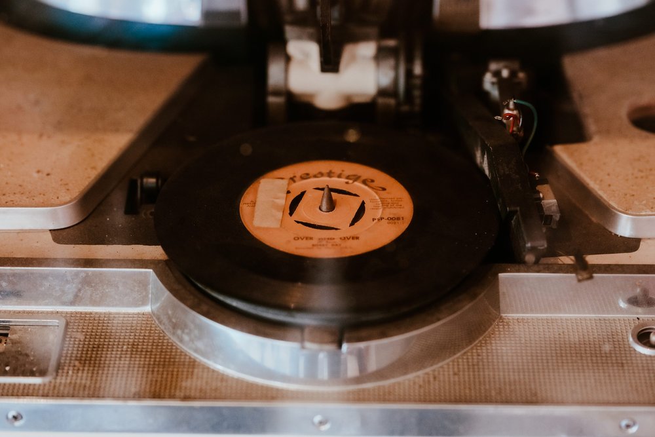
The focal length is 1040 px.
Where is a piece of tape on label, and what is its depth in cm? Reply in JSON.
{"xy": [270, 202], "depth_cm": 54.2}
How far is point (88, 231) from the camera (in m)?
0.554
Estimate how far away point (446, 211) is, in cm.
53.2
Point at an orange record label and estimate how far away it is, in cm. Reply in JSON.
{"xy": [316, 227], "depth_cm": 52.9}
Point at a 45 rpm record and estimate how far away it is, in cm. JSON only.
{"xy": [333, 228], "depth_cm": 52.7}
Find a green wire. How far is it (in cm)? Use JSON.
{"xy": [533, 125], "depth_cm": 62.7}
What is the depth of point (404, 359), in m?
0.491
